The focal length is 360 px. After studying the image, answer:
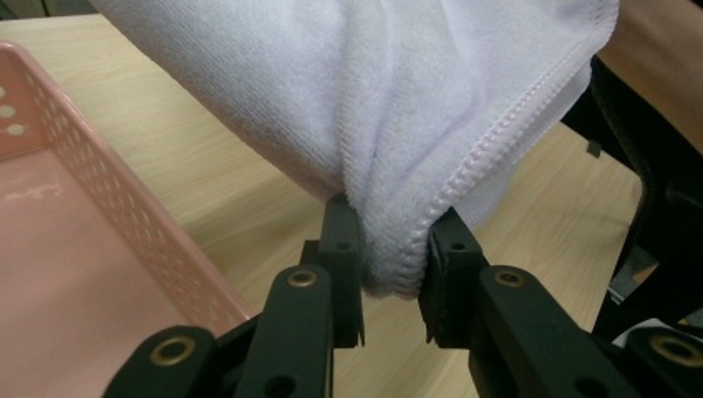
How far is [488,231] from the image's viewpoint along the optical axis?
374mm

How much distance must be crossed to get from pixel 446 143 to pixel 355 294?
0.146 ft

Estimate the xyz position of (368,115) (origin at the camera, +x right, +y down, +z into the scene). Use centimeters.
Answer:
(0.5, -2.2, 9.6)

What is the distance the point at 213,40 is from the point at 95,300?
20.8cm

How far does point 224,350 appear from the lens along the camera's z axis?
0.06 metres

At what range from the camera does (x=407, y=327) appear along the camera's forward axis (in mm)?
278

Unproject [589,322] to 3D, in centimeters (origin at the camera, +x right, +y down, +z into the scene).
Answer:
(22.2, 11.5, 33.4)

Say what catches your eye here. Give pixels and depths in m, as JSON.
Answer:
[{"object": "cloth", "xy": [390, 125], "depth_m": 0.095}, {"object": "pink perforated basket", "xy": [100, 206], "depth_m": 0.256}]

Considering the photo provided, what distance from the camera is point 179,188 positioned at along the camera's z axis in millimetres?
299

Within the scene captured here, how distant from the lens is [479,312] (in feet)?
0.24

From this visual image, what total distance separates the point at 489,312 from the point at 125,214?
0.761ft

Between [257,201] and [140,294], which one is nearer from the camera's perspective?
[140,294]

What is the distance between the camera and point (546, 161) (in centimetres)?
50.3

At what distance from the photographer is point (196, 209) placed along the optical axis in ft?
0.95

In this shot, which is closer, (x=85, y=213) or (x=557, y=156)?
(x=85, y=213)

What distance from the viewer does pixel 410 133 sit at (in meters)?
0.09

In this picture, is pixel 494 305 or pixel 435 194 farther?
pixel 435 194

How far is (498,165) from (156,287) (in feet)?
0.77
